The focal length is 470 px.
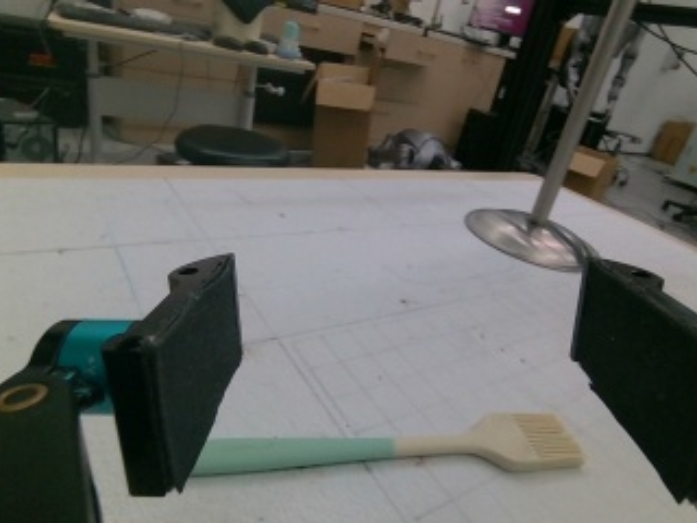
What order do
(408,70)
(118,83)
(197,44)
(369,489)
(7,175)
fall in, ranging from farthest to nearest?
(408,70)
(118,83)
(197,44)
(7,175)
(369,489)

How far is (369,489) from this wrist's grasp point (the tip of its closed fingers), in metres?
0.124

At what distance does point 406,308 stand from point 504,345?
0.232 feet

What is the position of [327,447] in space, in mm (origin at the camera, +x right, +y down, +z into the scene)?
(-9, 84, 212)

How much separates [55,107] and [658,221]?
139.24 inches

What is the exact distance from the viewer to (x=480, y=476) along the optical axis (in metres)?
0.216

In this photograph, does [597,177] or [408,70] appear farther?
[408,70]

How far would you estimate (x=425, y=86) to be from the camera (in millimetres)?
3120

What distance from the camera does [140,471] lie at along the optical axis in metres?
0.069

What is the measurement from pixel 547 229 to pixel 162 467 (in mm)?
525

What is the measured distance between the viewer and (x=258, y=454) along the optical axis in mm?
202

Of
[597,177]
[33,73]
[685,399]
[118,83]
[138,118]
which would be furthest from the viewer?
[597,177]

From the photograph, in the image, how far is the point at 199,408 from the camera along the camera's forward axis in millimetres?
79

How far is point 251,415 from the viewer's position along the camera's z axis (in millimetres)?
223

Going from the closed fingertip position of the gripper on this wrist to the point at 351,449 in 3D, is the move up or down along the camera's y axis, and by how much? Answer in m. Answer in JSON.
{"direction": "down", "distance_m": 0.078}

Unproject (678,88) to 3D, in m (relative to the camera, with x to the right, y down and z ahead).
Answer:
(2.690, -1.412, 3.743)

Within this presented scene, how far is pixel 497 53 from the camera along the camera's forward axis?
10.991 feet

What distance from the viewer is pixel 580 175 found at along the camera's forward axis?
2.834 meters

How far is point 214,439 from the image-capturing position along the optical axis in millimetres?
208

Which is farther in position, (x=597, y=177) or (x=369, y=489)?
(x=597, y=177)

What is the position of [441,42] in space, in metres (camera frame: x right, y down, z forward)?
(0.590, -1.392, 2.978)

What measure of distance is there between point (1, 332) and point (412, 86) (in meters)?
3.111

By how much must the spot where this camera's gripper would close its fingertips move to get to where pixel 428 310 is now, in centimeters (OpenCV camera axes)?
(4.4, 2.8, 22.5)

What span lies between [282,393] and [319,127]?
2.297 meters

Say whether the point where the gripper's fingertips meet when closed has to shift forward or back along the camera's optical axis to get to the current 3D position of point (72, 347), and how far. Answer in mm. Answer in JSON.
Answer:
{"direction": "back", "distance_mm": 38}

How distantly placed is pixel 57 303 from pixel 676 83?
15.464 feet
